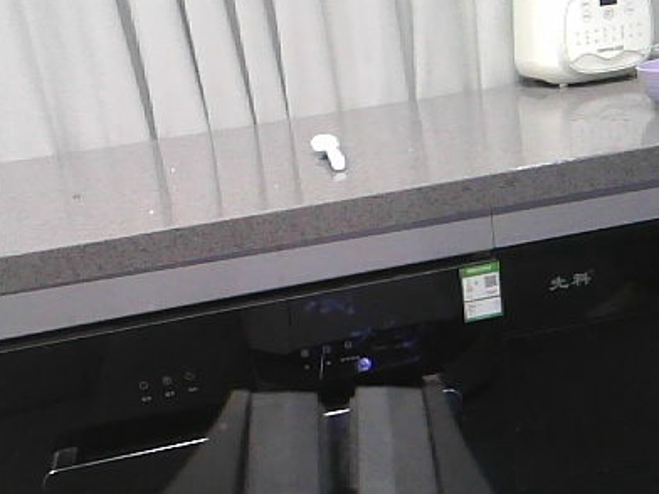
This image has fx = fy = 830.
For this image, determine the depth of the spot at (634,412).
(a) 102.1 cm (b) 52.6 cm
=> a
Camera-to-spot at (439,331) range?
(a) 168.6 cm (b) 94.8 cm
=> b
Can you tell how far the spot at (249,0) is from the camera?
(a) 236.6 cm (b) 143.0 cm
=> b
